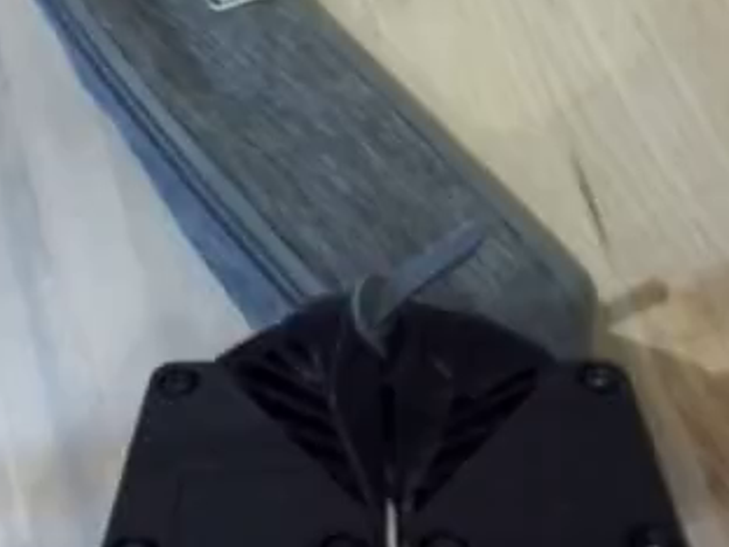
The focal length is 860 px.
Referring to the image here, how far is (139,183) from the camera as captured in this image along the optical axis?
357 millimetres

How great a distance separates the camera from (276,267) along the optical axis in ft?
0.726

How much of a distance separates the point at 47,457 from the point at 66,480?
0.048 feet

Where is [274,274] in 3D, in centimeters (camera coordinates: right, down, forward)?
(-2.3, 0.0, 22.2)

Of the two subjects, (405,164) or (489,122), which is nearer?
(405,164)

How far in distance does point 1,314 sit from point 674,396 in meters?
0.292

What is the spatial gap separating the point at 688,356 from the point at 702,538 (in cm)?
5.3

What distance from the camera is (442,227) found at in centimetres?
22.5

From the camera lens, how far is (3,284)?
0.393 meters

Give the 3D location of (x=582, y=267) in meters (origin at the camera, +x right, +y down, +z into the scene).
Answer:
(0.067, -0.002, 0.261)

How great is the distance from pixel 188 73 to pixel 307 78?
0.035 meters

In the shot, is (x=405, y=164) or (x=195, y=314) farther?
(x=195, y=314)

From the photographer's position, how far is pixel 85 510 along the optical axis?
36.4 cm

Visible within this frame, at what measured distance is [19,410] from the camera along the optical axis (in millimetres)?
384

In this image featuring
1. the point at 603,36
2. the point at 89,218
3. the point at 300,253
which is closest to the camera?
the point at 300,253

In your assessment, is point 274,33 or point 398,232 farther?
point 274,33

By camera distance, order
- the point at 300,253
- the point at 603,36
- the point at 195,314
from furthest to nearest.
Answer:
the point at 195,314
the point at 603,36
the point at 300,253

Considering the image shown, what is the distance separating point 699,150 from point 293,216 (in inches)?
4.94

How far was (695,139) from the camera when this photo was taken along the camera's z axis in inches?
10.04

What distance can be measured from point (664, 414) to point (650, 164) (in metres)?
0.076

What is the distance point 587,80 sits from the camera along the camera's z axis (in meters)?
0.271

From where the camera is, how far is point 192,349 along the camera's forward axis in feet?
1.119

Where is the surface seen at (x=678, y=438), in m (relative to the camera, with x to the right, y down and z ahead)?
(0.094, 0.049, 0.255)
